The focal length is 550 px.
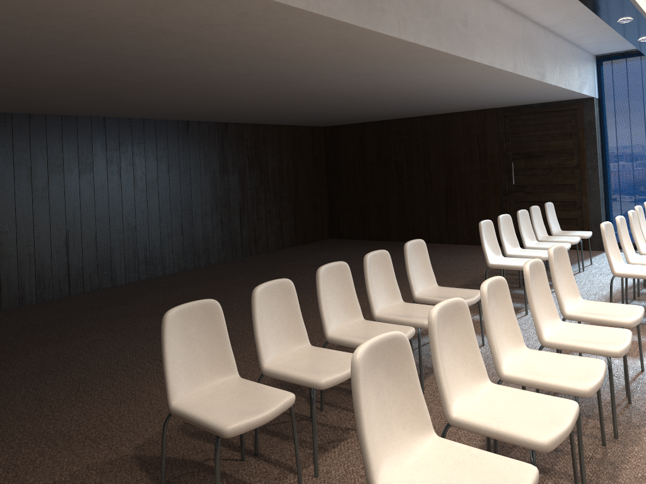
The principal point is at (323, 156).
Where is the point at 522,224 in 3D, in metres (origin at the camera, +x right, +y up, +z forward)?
(2.51, -0.85, 6.95)

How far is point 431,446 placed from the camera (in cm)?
212

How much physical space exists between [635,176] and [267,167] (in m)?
6.30

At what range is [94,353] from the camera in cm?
496

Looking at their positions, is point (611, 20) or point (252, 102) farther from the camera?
point (252, 102)

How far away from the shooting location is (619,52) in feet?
29.1

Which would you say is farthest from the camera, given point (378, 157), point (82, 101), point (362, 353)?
point (378, 157)

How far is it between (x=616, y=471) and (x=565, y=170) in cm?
706

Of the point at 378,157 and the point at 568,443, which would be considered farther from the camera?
the point at 378,157

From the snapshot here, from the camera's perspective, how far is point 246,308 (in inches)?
248

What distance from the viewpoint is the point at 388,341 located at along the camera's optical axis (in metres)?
2.15

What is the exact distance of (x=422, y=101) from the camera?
8.21 meters

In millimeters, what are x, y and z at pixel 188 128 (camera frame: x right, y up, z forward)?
(-2250, 465, 9235)

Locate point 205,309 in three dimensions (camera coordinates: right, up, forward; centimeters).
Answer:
(-62, -80, 290)

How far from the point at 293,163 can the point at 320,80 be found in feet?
18.6

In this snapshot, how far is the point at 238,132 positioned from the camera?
10.1m

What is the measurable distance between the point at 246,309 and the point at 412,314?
9.00 ft

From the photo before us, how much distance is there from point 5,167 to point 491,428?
22.0 feet

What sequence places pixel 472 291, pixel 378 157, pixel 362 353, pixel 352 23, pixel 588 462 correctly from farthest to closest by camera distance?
pixel 378 157 > pixel 472 291 > pixel 352 23 > pixel 588 462 > pixel 362 353

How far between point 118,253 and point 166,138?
6.38 feet

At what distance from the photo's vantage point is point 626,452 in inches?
113

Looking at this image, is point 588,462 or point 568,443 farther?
point 568,443

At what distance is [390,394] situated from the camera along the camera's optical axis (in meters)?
2.13
